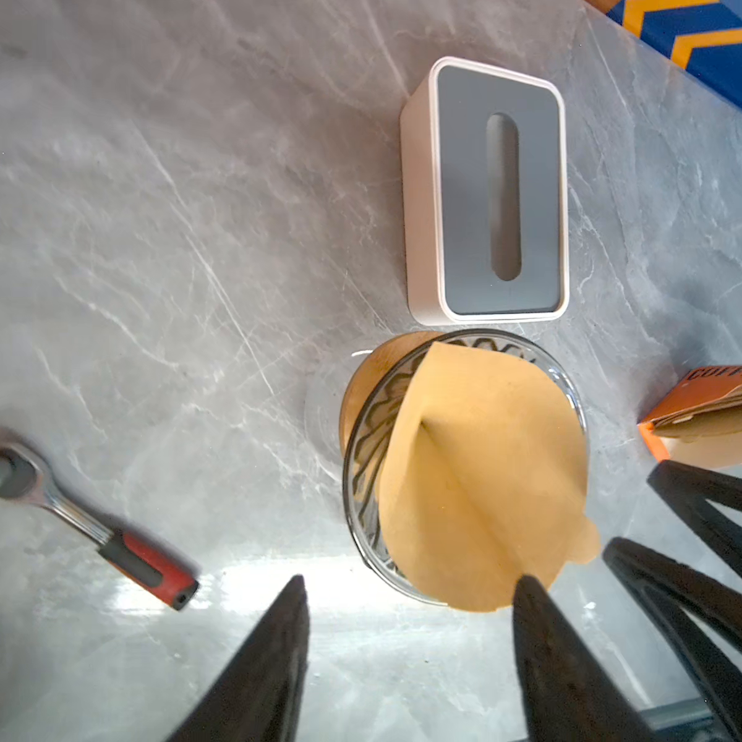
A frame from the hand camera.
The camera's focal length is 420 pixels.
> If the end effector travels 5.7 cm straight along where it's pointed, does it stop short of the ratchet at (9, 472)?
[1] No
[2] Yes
2
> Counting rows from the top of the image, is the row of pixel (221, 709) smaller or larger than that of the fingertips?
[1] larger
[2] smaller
1
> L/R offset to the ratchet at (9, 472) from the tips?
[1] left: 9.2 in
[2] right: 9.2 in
1
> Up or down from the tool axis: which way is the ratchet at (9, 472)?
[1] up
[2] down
2
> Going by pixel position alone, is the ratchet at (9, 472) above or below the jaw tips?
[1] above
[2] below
1
